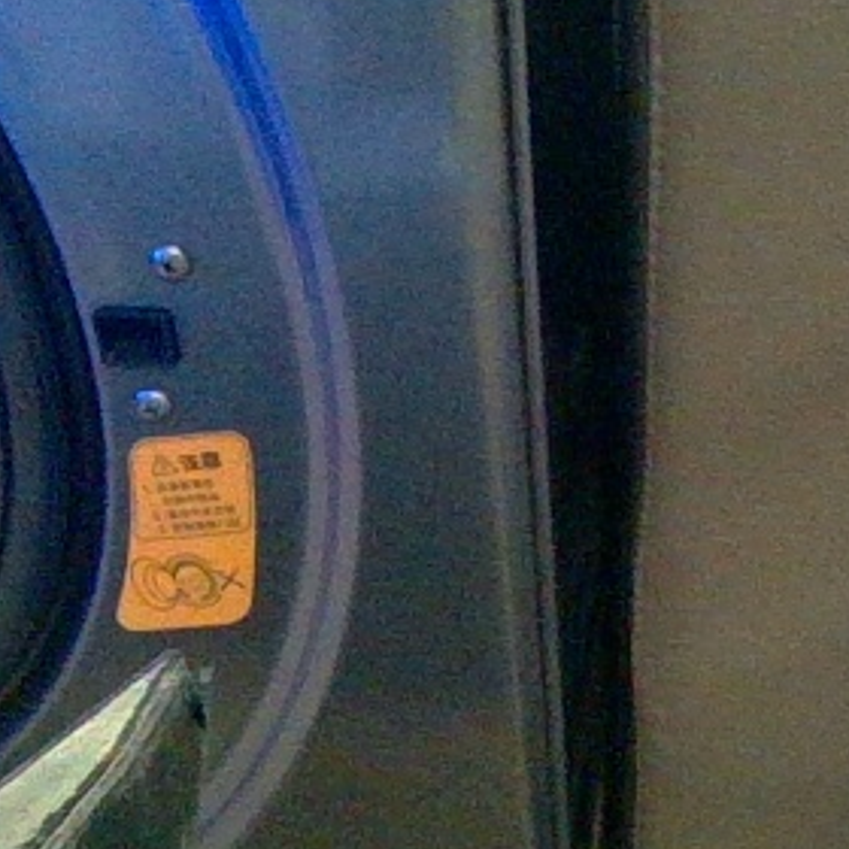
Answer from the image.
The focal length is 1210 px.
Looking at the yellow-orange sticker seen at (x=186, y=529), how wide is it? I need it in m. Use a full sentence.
To fit around the yellow-orange sticker seen at (x=186, y=529), the fingers should spread 0.034 m.

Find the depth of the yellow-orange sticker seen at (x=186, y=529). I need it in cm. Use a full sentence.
Looking through the camera, the yellow-orange sticker seen at (x=186, y=529) is about 30.4 cm away.

